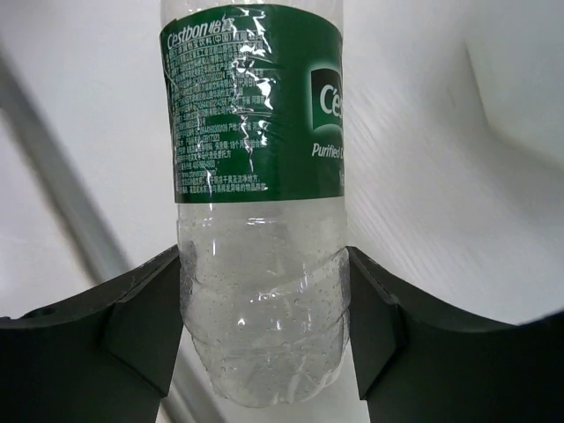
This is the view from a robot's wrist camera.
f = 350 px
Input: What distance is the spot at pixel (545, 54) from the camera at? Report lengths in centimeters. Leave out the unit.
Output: 23.4
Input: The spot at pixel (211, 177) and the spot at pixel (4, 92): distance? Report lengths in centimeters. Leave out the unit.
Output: 34.2
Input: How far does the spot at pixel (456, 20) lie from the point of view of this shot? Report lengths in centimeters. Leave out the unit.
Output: 24.9
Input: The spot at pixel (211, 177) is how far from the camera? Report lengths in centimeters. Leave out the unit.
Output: 10.5
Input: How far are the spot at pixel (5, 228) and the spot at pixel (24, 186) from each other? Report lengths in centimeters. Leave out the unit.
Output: 3.9
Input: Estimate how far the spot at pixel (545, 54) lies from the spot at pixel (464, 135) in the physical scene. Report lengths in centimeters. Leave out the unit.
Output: 7.7
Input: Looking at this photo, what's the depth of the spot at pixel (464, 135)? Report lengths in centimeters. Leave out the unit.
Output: 23.7
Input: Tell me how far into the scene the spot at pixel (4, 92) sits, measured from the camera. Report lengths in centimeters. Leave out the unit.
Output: 32.4
